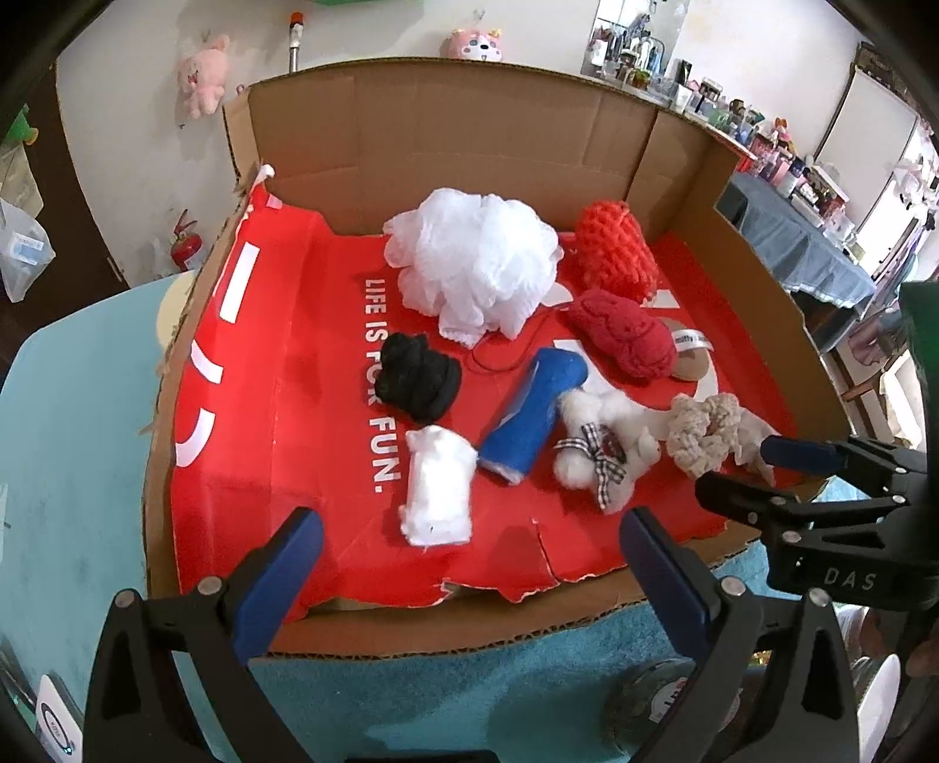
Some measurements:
range to the blue roll seen at (534, 411) (mm):
166
the cardboard box vs the checked bow nearer:
checked bow
the black cloth wad grip opening (mm):
39
physical length of the small white roll seen at (438, 484) (mm):
48
the black cloth wad depth estimate (mm):
157
the small white roll seen at (438, 484) grip opening (mm):
26
